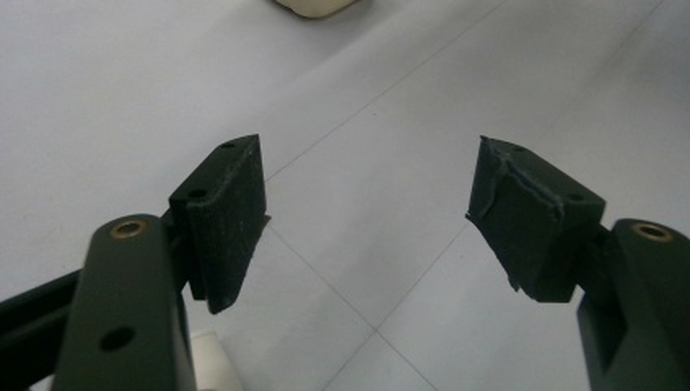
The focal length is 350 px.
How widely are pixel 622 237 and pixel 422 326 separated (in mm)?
96

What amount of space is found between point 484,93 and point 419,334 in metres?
0.16

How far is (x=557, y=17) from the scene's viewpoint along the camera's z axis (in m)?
0.28

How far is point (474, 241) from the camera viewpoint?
0.17 metres

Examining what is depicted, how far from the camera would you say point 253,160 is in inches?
4.04

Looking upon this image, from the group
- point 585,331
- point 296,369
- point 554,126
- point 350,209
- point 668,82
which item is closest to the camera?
point 585,331

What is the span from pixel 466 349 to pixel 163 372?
0.13 meters

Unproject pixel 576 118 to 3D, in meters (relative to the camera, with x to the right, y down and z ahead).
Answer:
(0.146, -0.048, 0.218)

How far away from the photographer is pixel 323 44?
249 mm

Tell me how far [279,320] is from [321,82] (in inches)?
5.90

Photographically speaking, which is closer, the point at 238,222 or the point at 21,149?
the point at 238,222

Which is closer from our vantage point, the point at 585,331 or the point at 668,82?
the point at 585,331

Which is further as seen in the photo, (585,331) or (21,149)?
(21,149)

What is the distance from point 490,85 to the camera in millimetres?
232

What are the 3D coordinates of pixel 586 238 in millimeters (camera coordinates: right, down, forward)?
(52, 9, 75)

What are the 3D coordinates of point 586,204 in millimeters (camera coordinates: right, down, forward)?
(50, 2, 72)

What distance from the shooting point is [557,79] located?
0.24m

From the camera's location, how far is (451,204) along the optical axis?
0.18 meters

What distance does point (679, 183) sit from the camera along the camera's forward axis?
0.19 metres

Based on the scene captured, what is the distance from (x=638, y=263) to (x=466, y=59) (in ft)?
0.70

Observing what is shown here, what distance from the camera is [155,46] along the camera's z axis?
0.806 ft

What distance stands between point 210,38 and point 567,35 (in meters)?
0.26

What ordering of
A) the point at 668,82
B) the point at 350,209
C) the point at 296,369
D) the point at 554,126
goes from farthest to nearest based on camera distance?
the point at 668,82 > the point at 554,126 > the point at 350,209 > the point at 296,369
